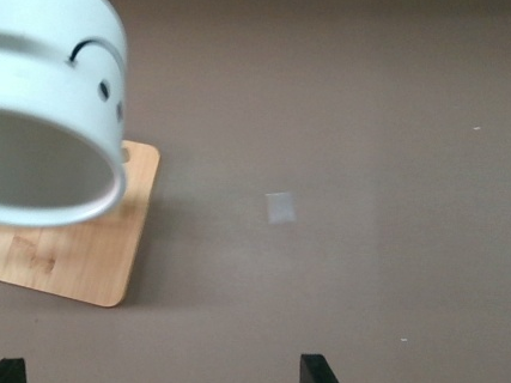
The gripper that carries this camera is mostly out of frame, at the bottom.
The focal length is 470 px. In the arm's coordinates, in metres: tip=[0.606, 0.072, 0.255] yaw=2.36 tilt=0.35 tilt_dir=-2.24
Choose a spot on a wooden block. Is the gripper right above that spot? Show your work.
Wooden block: at (80, 261)
Spot straight below the gripper: (198, 334)
Offset right in the image ≈ -0.108 m
Offset up in the image ≈ 0.068 m
Image right, in the arm's axes = (cos(yaw), sin(yaw)) = (cos(2.36), sin(2.36)) = (-0.710, 0.704)
Image up, in the arm's axes = (-sin(yaw), cos(yaw)) = (-0.704, -0.710)
Move = offset right × image right + offset up × image up = -0.108 × (-0.710, 0.704) + 0.068 × (-0.704, -0.710) = (0.029, -0.124) m
Target = tip + move = (0.606, 0.072) + (0.029, -0.124) = (0.635, -0.052) m
Distance to move = √(0.029² + (-0.124)²) = 0.127 m
Lined up (within 0.02 m)? 0.127 ≥ 0.02, so no
